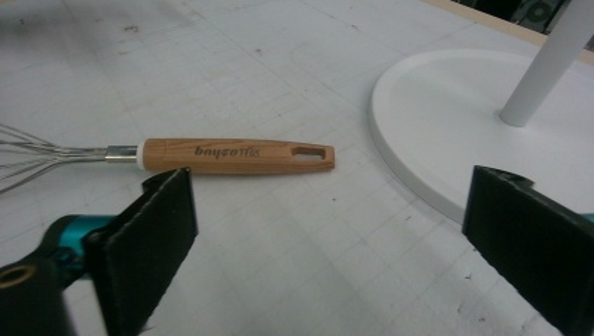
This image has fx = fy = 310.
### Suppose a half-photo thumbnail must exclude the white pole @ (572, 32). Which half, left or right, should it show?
left

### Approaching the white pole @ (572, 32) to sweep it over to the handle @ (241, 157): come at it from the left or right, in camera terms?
right

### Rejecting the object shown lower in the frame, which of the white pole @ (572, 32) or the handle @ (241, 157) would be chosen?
the white pole

